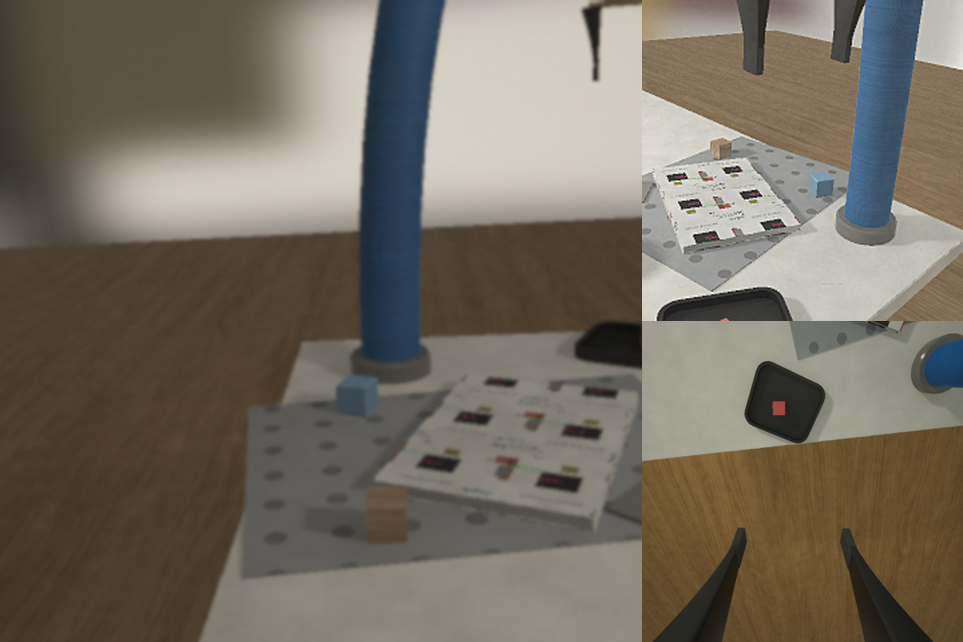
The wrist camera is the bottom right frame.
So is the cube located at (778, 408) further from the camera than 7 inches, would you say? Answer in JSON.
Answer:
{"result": true}
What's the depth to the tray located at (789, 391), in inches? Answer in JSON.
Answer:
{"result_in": 14.1}
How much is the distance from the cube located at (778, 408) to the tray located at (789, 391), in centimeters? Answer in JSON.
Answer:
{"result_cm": 4.2}
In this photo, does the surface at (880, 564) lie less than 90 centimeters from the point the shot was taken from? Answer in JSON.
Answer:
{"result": false}
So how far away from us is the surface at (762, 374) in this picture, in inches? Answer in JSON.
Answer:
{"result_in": 13.5}
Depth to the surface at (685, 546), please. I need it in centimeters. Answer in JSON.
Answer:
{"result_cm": 136.1}
